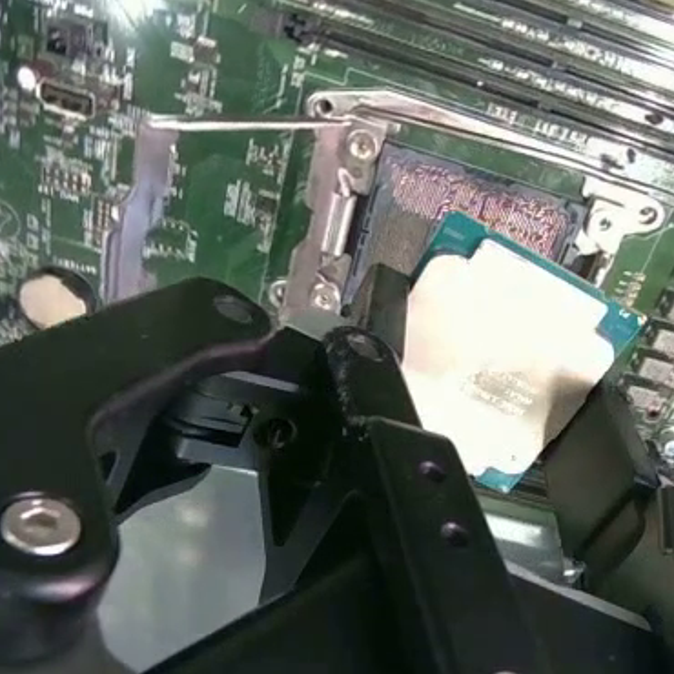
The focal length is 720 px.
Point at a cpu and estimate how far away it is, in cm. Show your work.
Position in the image: (505, 367)
Edge pixels: (407, 304), (576, 408)
Span in the image = √((576 − 407)² + (408 − 304)²) = 198 px
True span ≈ 4.2 cm
Distance = focal length × true span / span in the image = 720 × 4.2 / 198 = 15.3 cm
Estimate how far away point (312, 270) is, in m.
0.212
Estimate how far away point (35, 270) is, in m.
0.217
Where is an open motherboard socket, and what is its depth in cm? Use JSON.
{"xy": [490, 204], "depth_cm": 20.2}
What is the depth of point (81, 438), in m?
0.071
